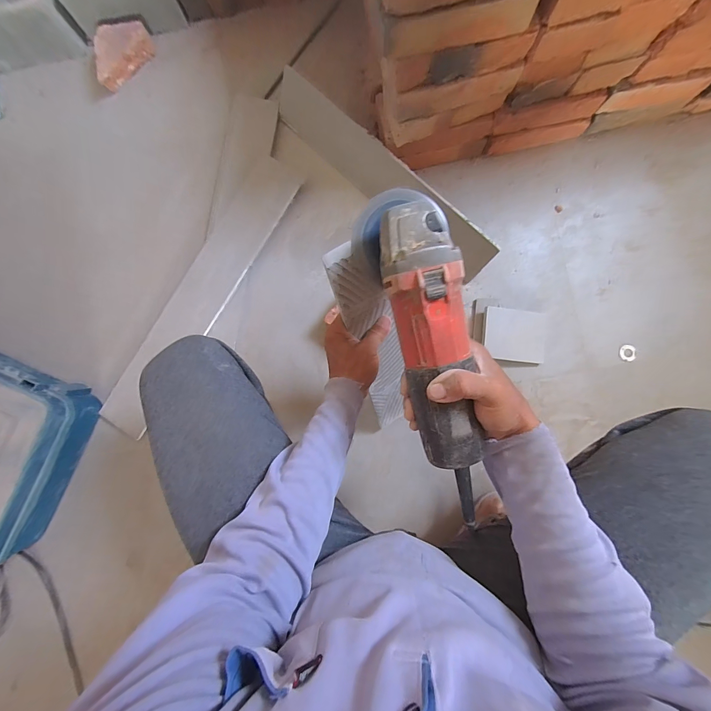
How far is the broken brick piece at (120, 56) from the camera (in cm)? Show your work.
Endpoints: (115, 23), (115, 92)
Real span ≈ 14.0 cm
Apparent span = 92 − 23 = 69 px
Focal length ≈ 340 px
Depth = focal length × real span ÷ apparent span = 340 × 14.0 ÷ 69 = 69.0 cm
